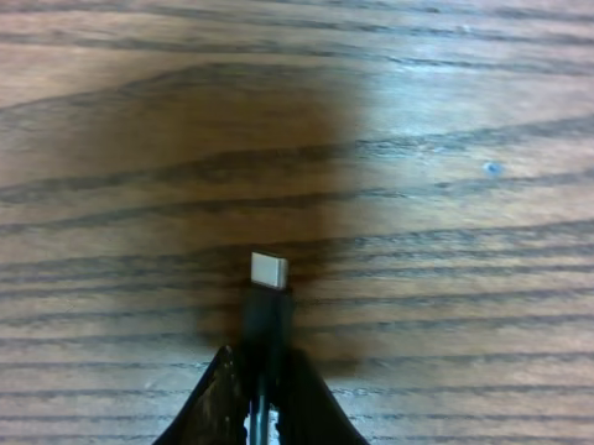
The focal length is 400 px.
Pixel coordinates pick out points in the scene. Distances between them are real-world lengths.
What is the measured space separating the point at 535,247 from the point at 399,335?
0.036 meters

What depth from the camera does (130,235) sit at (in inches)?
3.63

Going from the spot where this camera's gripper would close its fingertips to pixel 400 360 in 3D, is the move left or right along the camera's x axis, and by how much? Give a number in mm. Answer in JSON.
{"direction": "right", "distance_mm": 31}

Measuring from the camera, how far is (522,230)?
0.092 meters

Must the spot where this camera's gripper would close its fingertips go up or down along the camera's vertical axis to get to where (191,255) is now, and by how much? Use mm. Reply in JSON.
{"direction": "up", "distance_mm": 27}

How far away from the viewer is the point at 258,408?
93 mm

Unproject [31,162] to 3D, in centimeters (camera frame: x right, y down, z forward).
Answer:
(-6.2, -1.4, 8.9)

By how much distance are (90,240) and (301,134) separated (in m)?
0.055

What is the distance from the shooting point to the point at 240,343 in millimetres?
95

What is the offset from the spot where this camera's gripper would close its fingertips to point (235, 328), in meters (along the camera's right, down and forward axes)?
(-0.009, -0.009, 0.002)

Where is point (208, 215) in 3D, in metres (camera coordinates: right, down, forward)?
(-0.020, -0.002, 0.091)

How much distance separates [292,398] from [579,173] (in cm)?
7.6

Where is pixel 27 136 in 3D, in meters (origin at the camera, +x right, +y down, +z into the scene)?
(-0.062, -0.020, 0.088)

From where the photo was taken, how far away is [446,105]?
0.086 m

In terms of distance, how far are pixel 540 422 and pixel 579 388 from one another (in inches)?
0.48

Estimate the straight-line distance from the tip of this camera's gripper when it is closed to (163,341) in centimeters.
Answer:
2.7

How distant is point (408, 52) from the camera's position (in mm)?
84

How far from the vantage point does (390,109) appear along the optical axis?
8.6cm

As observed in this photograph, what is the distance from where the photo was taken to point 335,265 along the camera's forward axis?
3.67 inches

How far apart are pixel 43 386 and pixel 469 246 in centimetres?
11.1

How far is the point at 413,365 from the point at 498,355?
2.0cm

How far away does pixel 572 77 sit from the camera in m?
0.085
